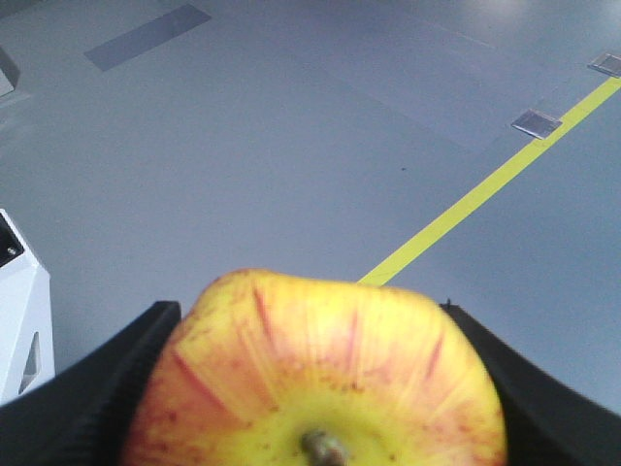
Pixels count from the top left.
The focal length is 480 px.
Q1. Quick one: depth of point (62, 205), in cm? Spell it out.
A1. one hundred sixty-three centimetres

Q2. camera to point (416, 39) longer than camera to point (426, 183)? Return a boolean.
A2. true

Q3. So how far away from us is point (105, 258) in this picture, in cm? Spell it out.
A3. one hundred forty-five centimetres

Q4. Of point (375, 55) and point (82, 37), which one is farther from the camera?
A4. point (82, 37)

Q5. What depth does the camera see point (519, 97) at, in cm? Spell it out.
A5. one hundred seventy centimetres

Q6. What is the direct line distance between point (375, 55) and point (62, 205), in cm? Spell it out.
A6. one hundred thirty-two centimetres

